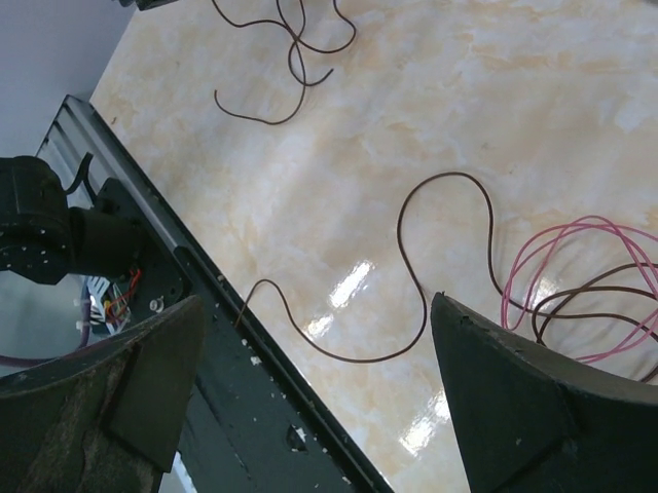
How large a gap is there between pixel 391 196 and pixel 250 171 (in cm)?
13.8

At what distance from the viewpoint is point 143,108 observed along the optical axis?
458 mm

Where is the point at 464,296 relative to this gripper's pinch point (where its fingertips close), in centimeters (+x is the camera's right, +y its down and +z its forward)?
(8.3, 0.7, 8.8)

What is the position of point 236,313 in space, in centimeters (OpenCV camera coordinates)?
(-7.6, 5.3, 33.2)

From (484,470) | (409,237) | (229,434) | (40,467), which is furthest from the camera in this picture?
(229,434)

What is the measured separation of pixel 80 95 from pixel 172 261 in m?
0.38

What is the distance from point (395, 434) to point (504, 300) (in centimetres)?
10.5

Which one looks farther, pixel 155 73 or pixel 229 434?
pixel 155 73

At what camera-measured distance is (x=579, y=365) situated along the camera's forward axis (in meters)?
0.09

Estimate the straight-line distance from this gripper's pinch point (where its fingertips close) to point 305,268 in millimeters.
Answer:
153

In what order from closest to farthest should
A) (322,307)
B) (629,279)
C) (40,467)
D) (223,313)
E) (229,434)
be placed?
(40,467) → (629,279) → (322,307) → (229,434) → (223,313)

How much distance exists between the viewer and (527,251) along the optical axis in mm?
223

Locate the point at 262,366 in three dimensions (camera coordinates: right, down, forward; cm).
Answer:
(-5.0, 8.9, 30.7)

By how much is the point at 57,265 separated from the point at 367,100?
0.918 ft

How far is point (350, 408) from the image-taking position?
0.27m

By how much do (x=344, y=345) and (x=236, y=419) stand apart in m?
0.11

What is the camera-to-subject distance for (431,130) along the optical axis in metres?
0.27

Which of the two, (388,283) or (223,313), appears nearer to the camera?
(388,283)

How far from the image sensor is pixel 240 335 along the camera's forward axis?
12.77 inches

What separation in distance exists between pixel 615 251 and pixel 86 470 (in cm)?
23.2

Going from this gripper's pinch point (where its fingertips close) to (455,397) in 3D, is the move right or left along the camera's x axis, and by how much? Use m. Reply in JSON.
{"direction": "right", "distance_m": 0.043}

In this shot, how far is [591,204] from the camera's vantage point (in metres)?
0.21

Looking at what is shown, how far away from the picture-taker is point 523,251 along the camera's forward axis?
22.4 cm

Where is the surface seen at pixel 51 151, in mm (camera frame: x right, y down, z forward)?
(-395, -141, 568)

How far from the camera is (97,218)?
1.204 ft

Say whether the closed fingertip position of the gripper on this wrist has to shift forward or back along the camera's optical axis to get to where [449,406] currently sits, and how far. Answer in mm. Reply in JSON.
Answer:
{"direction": "back", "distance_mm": 20}

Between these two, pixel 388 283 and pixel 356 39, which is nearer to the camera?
pixel 388 283
